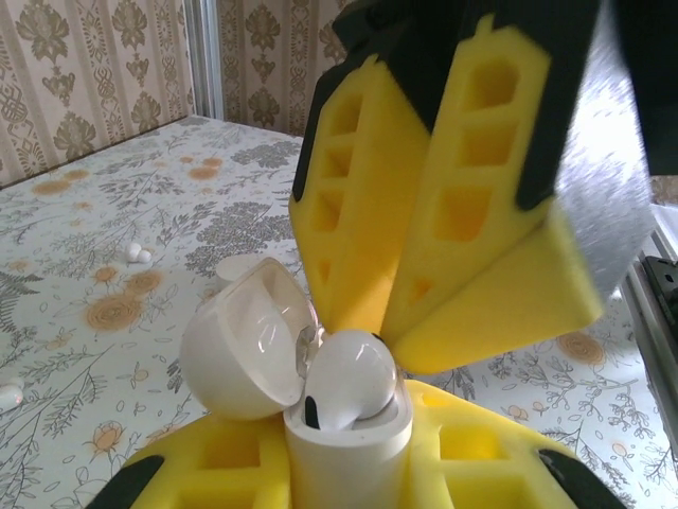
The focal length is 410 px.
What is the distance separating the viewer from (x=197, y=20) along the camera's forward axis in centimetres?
71.7

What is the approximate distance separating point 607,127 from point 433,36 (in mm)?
54

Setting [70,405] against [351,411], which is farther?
[70,405]

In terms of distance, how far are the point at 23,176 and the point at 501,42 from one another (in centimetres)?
63.9

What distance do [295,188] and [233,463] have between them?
0.066 metres

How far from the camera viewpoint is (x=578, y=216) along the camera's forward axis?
0.062 m

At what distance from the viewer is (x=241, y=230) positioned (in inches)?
18.24

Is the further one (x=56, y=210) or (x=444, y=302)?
(x=56, y=210)

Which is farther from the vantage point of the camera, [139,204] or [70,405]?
[139,204]

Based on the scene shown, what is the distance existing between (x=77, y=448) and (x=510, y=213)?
291 mm

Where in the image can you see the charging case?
(350, 461)

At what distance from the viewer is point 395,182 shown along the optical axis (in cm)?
9.7

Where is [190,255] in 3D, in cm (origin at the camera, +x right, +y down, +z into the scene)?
(-15.5, 0.0, 41.9)

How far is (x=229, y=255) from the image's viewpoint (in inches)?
16.72

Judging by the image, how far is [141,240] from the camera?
0.432 metres

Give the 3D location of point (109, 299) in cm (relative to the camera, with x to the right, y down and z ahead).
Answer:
(-20.1, 3.8, 35.4)

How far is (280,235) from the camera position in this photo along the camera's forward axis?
462 mm

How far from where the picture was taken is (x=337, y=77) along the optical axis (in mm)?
106
